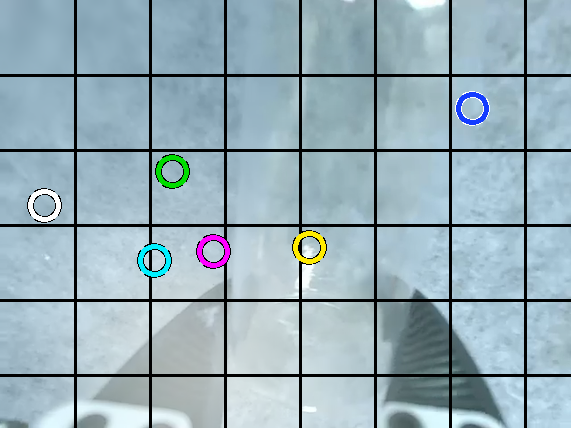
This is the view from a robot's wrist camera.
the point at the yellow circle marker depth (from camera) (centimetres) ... 11.3
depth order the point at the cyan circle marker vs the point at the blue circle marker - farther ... point at the cyan circle marker
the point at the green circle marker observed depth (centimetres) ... 10.9
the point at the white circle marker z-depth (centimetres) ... 11.6
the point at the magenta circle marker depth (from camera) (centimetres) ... 12.0
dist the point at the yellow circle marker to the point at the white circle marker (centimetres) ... 7.7
